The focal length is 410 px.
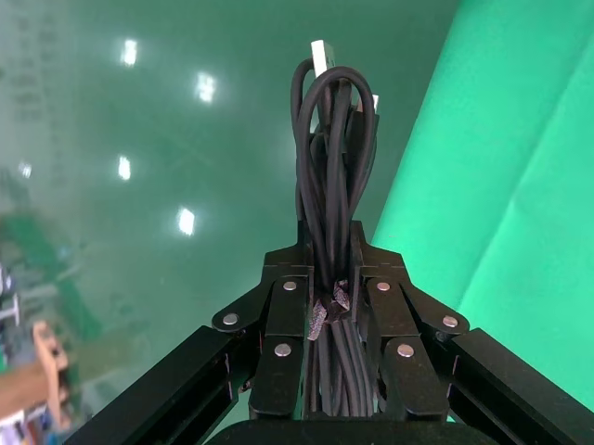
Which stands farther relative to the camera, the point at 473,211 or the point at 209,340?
the point at 473,211

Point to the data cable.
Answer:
(332,138)

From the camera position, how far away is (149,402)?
3.23 inches

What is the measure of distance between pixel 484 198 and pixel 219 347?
0.33m

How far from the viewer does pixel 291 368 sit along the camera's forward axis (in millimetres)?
89

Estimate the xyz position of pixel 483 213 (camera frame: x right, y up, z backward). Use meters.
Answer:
(0.169, 0.008, -0.361)

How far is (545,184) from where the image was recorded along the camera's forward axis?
12.76 inches

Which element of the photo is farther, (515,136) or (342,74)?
(515,136)

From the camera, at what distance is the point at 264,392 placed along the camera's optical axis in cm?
8.3

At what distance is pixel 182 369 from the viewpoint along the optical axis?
9.1 centimetres

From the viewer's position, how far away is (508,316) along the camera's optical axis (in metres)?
0.36

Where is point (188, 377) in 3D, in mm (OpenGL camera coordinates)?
(-24, -34, -89)

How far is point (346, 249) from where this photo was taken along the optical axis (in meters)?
0.15

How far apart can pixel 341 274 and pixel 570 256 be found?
266mm

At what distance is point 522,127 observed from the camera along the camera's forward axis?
328 mm

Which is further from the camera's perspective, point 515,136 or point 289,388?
point 515,136

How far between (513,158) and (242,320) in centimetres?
31.3
